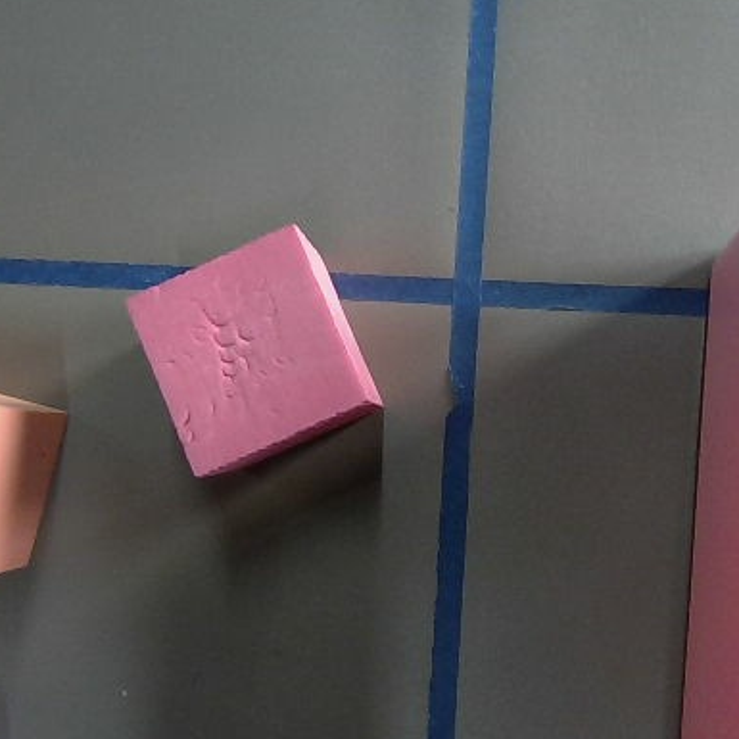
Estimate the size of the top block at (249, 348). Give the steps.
True span ≈ 6.4 cm
Edge pixels: (213, 259), (291, 447)
Span in the image = √((291 − 213)² + (447 − 259)²) = 204 px
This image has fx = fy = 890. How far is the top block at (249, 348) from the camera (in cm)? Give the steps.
Depth = focal length × true span / span in the image = 890 × 6.4 / 204 = 27.9 cm
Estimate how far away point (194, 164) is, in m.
0.34
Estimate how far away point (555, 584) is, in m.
0.32
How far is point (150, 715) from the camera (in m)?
0.33
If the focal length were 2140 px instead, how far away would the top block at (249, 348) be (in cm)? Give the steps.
Depth = focal length × true span / span in the image = 2140 × 6.4 / 204 = 67.1 cm
